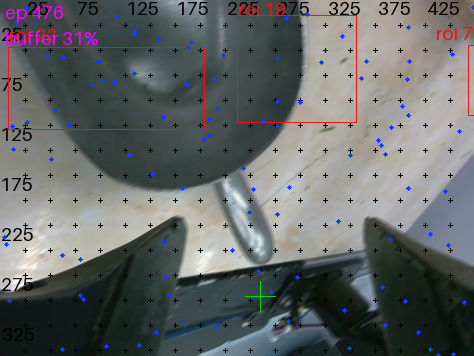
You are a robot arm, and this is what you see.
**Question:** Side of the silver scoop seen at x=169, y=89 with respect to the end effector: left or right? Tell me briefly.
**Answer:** Left, that's it.

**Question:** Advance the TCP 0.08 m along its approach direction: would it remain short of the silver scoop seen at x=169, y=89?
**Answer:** no

